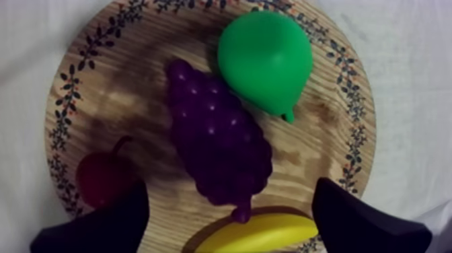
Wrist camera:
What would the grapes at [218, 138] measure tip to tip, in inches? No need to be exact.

5 in.

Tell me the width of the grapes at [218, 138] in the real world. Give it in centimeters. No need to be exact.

6 cm.

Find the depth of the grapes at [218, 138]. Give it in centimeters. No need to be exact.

18 cm.

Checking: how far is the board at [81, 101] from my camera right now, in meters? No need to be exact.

0.21 m.

